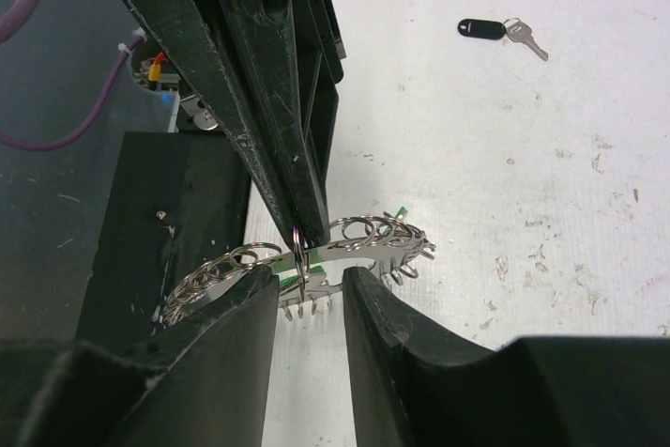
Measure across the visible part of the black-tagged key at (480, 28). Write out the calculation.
Physical size ≈ 4.7 cm
Edge pixels: (458, 26), (505, 31)
Size in pixels = √((505 - 458)² + (31 - 26)²) = 47 px
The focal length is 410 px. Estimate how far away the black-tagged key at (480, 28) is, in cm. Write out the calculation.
Distance from the camera = focal length × physical size / size in pixels = 410 × 4.7 / 47 = 41.0 cm
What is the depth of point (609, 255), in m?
0.341
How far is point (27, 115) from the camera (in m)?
0.431
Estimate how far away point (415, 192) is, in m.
0.372
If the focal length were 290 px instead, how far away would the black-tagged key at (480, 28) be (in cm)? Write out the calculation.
Distance from the camera = focal length × physical size / size in pixels = 290 × 4.7 / 47 = 29.0 cm
